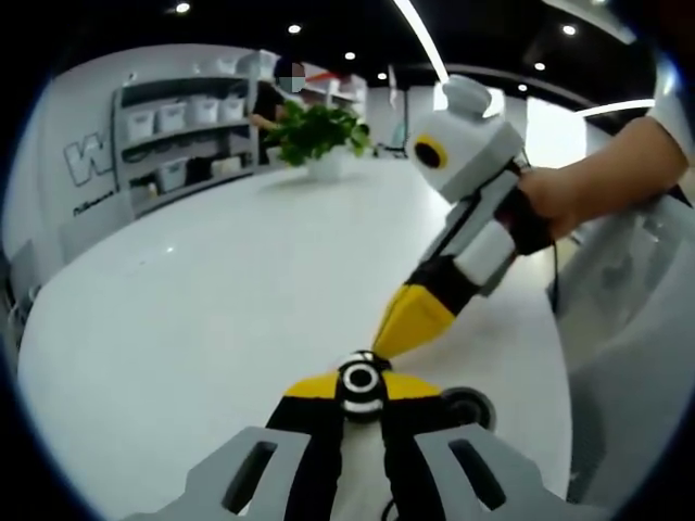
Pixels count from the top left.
[INFO] pixel (332, 172) depth from viewpoint: 0.76 m
[INFO] pixel (211, 283) camera distance: 0.24 m
[INFO] closest to lens, pixel (525, 402) or pixel (548, 335): pixel (525, 402)
[INFO] pixel (364, 189) to pixel (548, 335) straight line: 0.59 m
[INFO] pixel (364, 189)/pixel (504, 279) closer to camera: pixel (504, 279)
